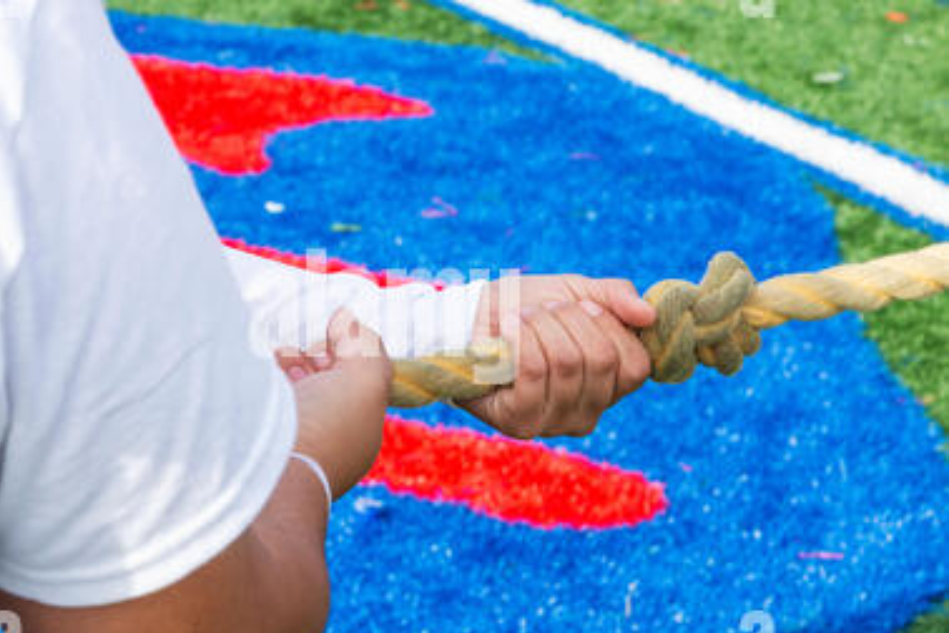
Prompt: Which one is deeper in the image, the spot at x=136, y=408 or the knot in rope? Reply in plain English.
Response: Comparing the knot in rope with the spot at x=136, y=408, the object at greater depth is the knot in rope.

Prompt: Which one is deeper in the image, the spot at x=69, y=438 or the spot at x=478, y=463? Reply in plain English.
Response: Comparing the spot at x=478, y=463 with the spot at x=69, y=438, the object at greater depth is the spot at x=478, y=463.

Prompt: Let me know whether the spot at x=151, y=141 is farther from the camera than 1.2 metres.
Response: no

